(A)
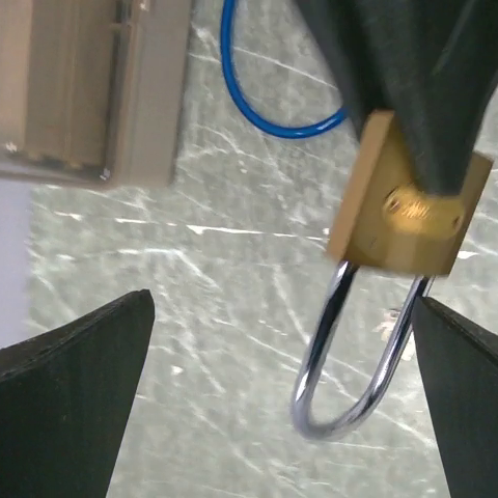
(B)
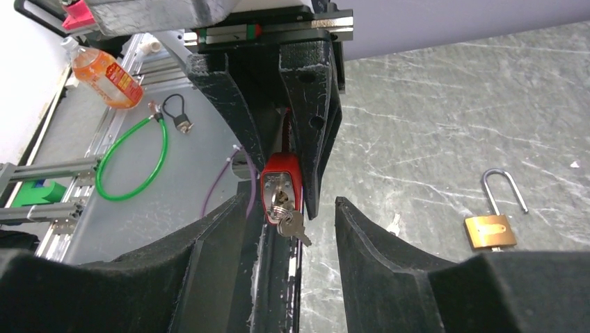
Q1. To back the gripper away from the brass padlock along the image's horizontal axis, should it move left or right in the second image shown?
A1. left

